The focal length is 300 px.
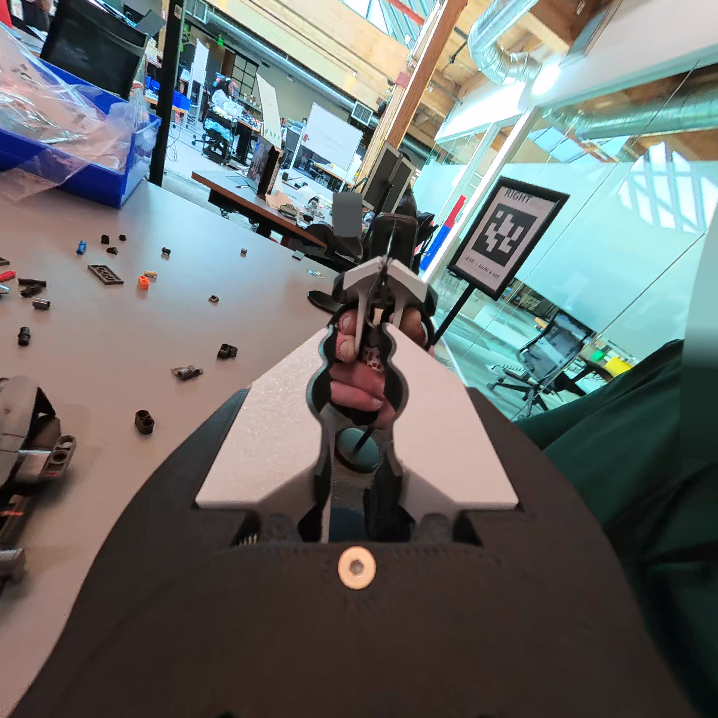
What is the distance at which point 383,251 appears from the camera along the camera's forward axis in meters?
0.304

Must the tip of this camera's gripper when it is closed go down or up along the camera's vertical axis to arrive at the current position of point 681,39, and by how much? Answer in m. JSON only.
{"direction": "up", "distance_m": 2.003}

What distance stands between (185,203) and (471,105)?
6.274 metres

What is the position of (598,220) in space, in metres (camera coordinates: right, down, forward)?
(1.656, -0.961, 2.083)

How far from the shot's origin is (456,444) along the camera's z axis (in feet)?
0.247

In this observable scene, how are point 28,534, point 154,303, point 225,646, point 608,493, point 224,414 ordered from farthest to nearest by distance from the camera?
1. point 154,303
2. point 608,493
3. point 28,534
4. point 224,414
5. point 225,646

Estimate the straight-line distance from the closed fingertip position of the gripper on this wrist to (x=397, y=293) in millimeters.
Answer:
54

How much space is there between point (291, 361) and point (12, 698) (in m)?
0.153

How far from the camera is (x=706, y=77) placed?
2.392m

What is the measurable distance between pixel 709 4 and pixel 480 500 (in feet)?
11.402

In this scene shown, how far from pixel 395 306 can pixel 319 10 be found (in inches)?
272.52

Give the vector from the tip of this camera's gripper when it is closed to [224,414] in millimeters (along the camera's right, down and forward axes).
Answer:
(-38, 31, -67)

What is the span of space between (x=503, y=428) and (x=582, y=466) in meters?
0.277

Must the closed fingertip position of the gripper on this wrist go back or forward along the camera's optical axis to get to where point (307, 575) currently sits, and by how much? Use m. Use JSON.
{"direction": "back", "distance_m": 0.103}

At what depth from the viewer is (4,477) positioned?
123 millimetres

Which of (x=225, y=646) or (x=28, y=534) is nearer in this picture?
(x=225, y=646)

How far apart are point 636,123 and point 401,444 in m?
4.490

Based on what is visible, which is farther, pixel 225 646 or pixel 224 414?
pixel 224 414

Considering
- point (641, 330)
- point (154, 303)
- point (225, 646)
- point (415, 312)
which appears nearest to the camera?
point (225, 646)

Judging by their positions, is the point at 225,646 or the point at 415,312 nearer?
the point at 225,646

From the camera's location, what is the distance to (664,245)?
1631 mm

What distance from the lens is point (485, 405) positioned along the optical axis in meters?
0.087

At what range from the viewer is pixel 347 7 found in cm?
457.6

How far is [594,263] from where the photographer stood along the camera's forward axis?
77.78 inches

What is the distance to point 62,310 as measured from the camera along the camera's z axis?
24.7 cm

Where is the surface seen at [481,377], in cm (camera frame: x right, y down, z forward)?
(123.2, 18.6, 302.1)

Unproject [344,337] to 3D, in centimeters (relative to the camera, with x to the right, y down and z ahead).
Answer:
(-1.1, -1.6, 23.1)
